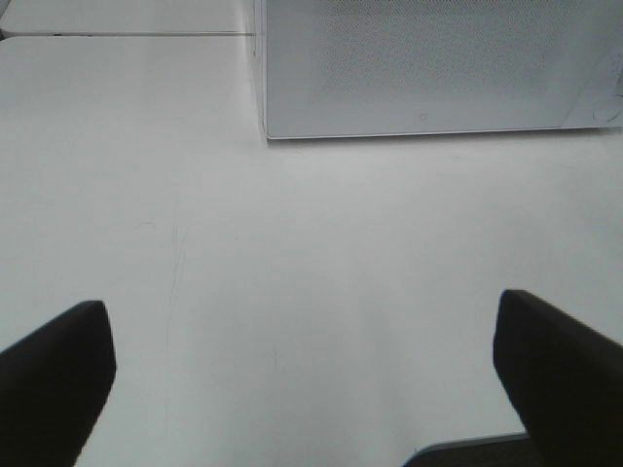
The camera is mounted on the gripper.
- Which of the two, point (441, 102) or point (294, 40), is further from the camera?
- Point (441, 102).
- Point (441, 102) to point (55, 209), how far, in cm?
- 40.0 cm.
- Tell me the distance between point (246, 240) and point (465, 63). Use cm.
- 27.6 cm.
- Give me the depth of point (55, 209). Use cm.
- 46.1 cm.
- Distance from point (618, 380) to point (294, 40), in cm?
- 39.8 cm.
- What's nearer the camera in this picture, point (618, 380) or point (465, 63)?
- Point (618, 380).
